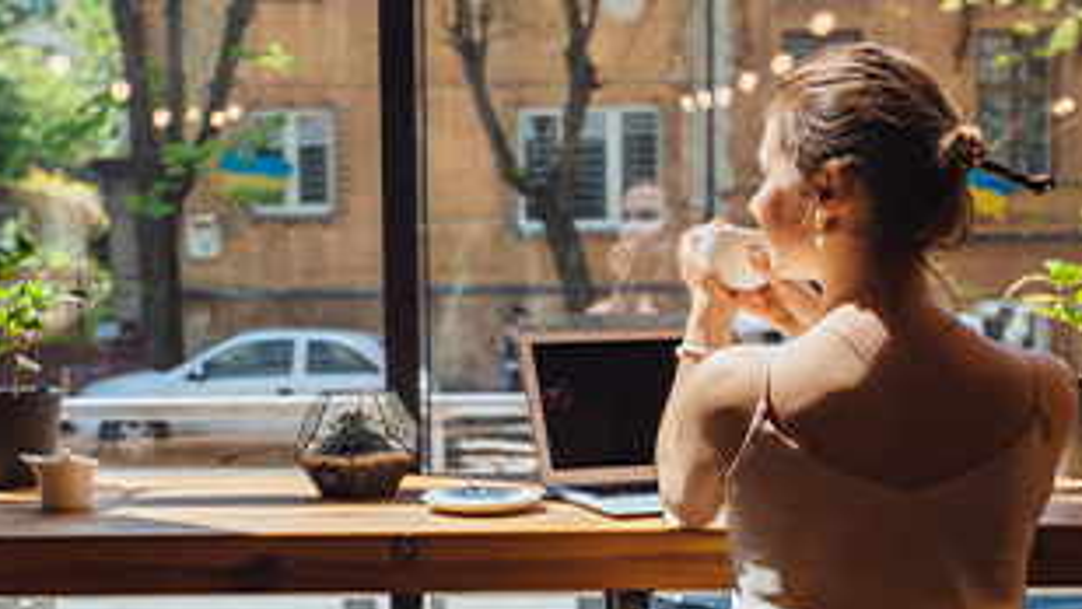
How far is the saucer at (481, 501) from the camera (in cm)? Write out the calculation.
Opposite edges: (422, 498), (540, 498)
Physical size ≈ 20.0 cm
Size in the image = 540 - 422 = 118 px
Focal length ≈ 1110 px
Depth = focal length · physical size / size in the image = 1110 · 20.0 / 118 = 188.1 cm
